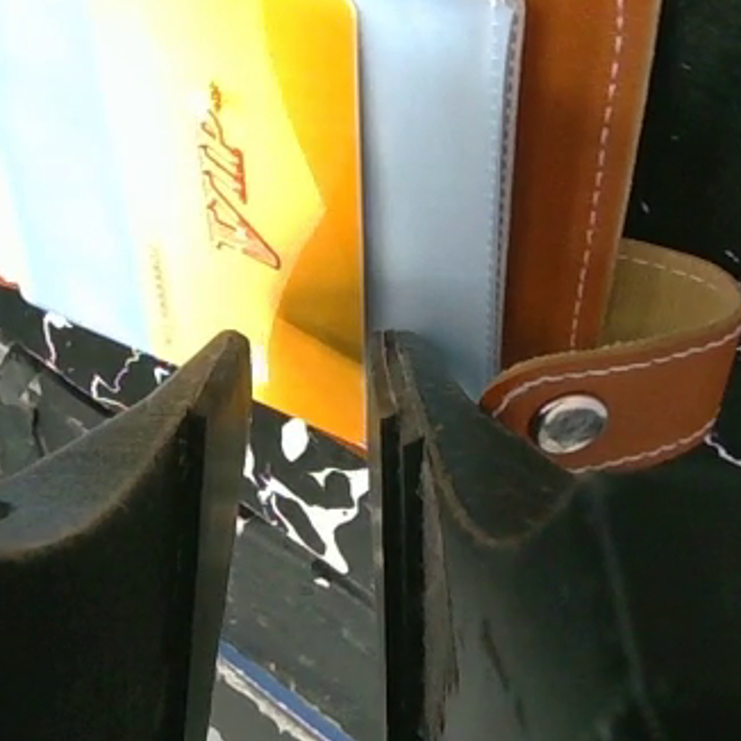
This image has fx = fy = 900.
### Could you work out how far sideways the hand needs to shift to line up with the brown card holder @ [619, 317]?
Right: 4.5cm.

